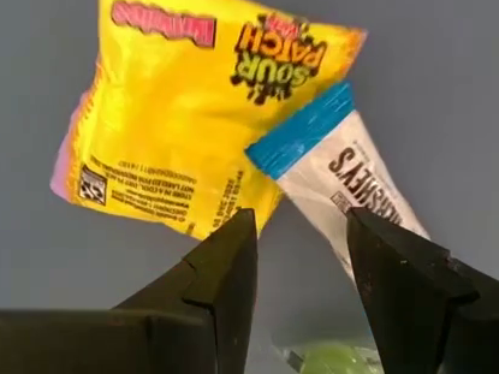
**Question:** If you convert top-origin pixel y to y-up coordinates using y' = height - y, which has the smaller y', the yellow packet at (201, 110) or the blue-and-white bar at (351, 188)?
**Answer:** The blue-and-white bar.

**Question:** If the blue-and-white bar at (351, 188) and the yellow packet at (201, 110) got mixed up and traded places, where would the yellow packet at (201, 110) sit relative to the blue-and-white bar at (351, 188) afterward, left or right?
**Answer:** Right.

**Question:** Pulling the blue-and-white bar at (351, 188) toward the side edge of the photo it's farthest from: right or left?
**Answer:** Left.

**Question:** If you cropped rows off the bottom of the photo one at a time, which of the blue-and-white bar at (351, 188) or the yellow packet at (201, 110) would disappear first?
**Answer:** The blue-and-white bar.

